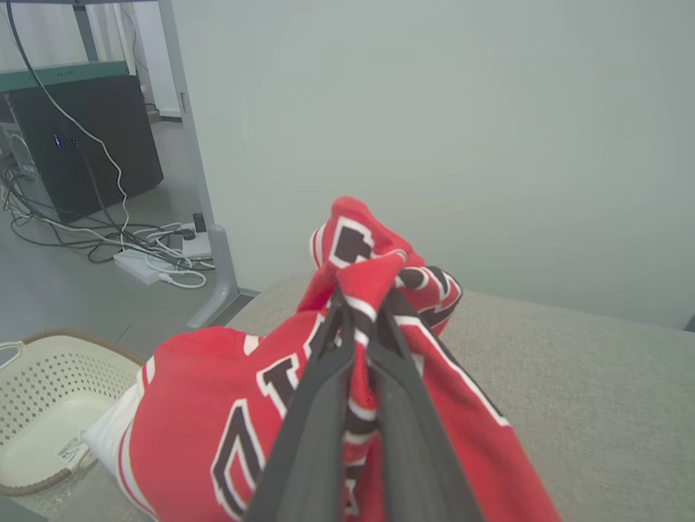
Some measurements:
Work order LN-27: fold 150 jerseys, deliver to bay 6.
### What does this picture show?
It shows a gripper pinching a piece of red clothing with black and white lettering above a gray surface, with a basket and cables off to the left.

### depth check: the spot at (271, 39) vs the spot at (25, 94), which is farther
The spot at (25, 94)

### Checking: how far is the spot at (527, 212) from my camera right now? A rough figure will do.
577 mm

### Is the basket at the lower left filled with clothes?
No, it looks empty apart from a small tag.

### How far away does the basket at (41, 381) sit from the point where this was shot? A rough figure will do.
653 mm

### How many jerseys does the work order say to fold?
150 jerseys

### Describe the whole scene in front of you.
My gripper is holding up a bunched red garment with black and white lettering over a grayish, fabric-like surface. A pale panel stands behind it, and a cream basket with holes sits at the lower left. Farther back on the left, a dark box with small blue lights stands near tangled cables and a white power strip on a gray floor.

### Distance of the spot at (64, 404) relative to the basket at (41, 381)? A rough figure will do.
62 mm

